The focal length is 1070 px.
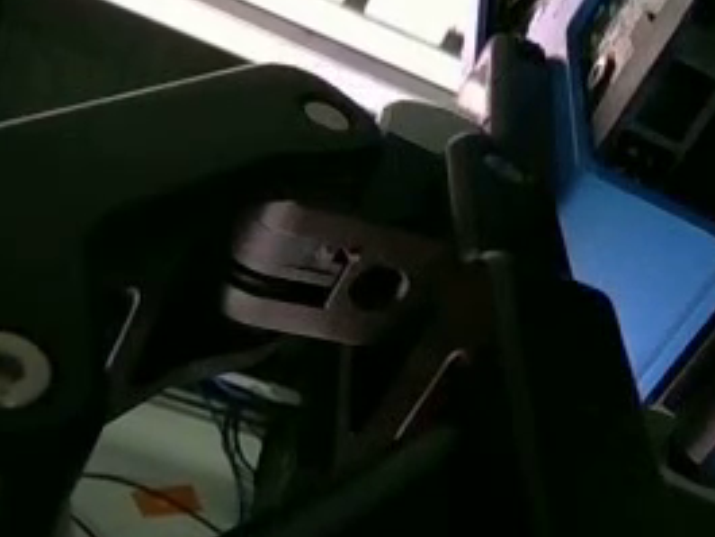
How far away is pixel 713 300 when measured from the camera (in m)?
0.127

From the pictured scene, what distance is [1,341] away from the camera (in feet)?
0.246

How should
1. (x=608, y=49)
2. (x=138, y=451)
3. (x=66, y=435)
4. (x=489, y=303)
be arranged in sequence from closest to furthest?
(x=66, y=435)
(x=489, y=303)
(x=608, y=49)
(x=138, y=451)

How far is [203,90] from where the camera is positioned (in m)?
0.108

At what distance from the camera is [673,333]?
13.0 cm

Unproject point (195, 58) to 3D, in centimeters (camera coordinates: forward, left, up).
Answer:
(132.9, 19.1, 25.5)

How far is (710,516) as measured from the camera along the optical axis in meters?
0.087

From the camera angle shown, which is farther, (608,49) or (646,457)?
(608,49)

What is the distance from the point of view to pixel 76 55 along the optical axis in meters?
1.345

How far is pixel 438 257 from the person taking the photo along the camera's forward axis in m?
0.112

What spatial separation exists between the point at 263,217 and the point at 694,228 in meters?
0.051

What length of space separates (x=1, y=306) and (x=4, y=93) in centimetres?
138.6

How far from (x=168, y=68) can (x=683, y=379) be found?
126.5cm

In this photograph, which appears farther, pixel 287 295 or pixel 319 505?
pixel 287 295

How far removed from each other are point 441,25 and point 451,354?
0.325 m

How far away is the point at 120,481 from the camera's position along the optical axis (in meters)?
1.523

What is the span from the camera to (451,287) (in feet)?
0.335

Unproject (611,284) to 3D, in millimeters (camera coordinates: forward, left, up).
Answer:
(128, -31, -2)

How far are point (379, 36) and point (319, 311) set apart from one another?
1.031 ft

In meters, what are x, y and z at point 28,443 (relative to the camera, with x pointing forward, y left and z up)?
(0.070, 0.020, -0.011)

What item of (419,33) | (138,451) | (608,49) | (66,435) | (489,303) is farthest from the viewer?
(138,451)

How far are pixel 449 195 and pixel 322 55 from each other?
12.37 inches

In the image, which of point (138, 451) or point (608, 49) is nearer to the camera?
point (608, 49)
